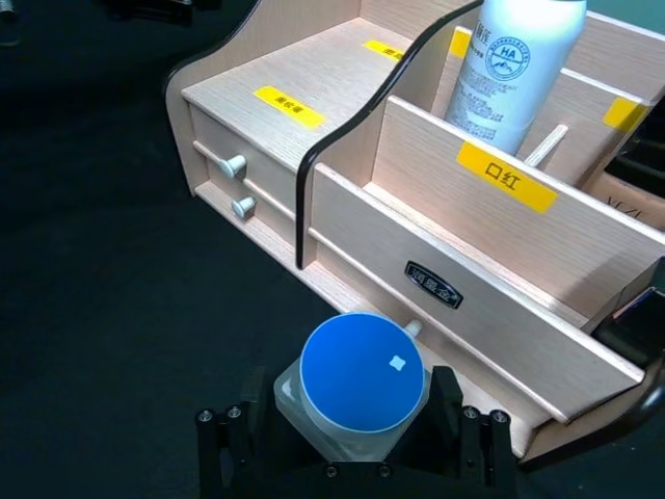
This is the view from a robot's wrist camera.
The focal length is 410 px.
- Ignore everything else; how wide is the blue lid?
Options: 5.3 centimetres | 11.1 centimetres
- 5.3 centimetres
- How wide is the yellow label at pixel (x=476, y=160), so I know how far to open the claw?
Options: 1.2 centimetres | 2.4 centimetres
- 1.2 centimetres
